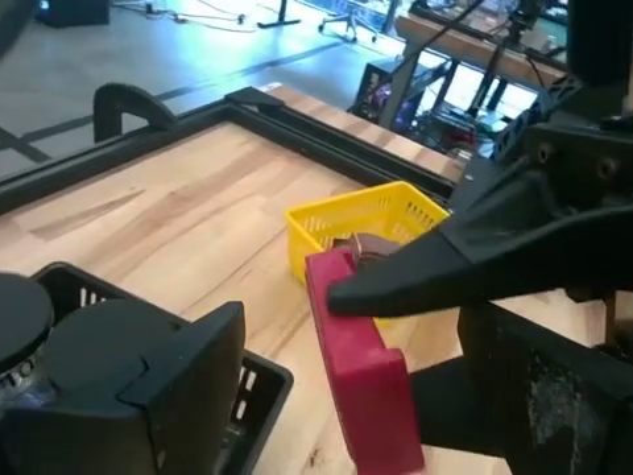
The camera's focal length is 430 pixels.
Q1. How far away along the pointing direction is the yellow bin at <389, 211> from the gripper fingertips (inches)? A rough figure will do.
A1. Approximately 12 inches.

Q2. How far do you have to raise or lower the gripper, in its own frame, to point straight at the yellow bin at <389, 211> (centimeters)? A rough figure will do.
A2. Down: 6 centimeters.

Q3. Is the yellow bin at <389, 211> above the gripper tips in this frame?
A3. Yes.

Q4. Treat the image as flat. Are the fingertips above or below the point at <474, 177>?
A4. Below.

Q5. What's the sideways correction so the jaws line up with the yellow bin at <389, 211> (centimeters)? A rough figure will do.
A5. Right: 6 centimeters.

